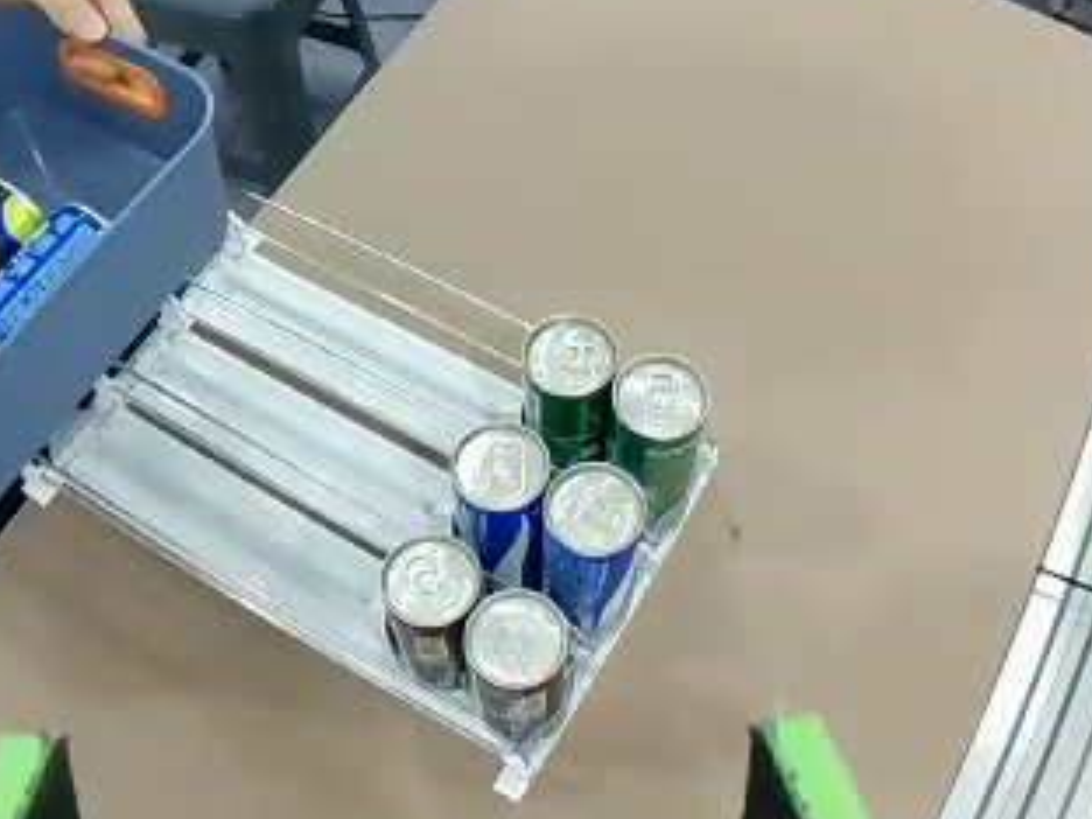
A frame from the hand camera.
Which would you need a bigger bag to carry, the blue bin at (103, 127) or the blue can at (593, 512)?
the blue bin

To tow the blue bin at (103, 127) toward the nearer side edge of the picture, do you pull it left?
yes

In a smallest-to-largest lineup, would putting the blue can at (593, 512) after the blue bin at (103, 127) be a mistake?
yes

